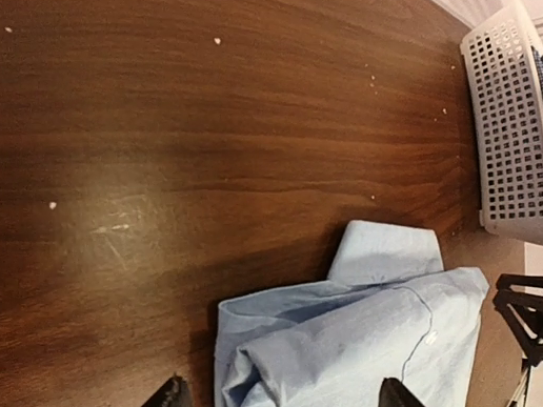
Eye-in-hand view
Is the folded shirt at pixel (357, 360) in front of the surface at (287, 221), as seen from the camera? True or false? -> true
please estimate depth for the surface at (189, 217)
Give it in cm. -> 16.7 centimetres
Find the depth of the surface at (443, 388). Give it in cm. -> 25.2 centimetres
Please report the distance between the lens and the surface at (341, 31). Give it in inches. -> 10.0 inches
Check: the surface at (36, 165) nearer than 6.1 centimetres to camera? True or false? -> false
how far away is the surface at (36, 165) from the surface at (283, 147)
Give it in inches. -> 5.3 inches
